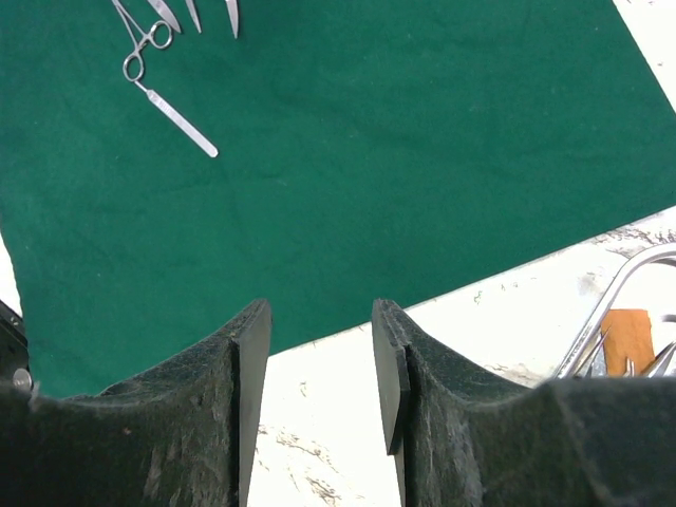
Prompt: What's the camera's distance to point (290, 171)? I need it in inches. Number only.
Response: 12.9

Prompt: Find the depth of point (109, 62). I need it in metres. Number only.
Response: 0.409

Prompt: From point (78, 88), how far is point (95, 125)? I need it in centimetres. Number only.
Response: 4.9

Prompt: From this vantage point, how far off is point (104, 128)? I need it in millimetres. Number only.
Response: 408

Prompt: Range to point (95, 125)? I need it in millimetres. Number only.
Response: 413

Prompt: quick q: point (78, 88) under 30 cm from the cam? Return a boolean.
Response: false

